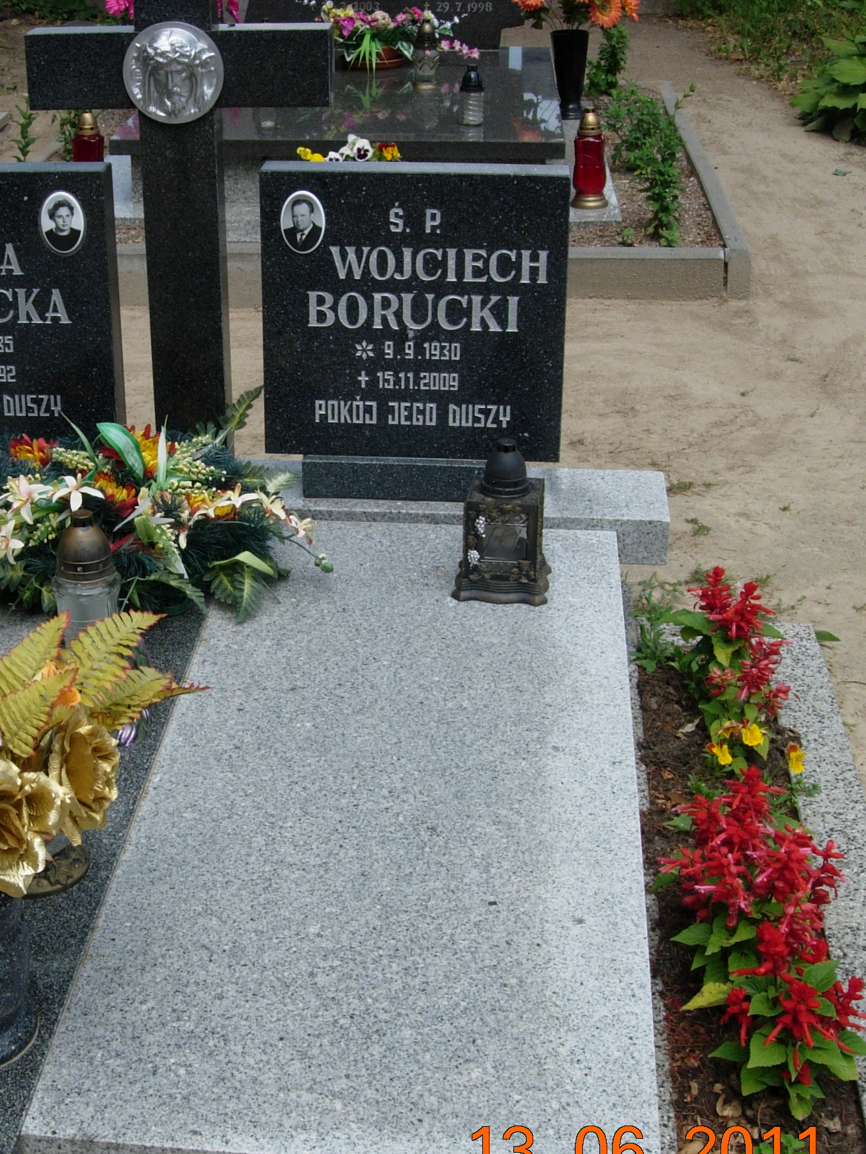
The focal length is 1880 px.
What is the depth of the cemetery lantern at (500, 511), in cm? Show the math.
Opposite edges: (510, 438), (496, 603)
Physical span ~ 26.3 cm
Span in pixels = sqrt((510 - 496)**2 + (603 - 438)**2) = 166 px
Distance from the camera = focal length * physical span / span in pixels = 1880 * 26.3 / 166 = 297.9 cm
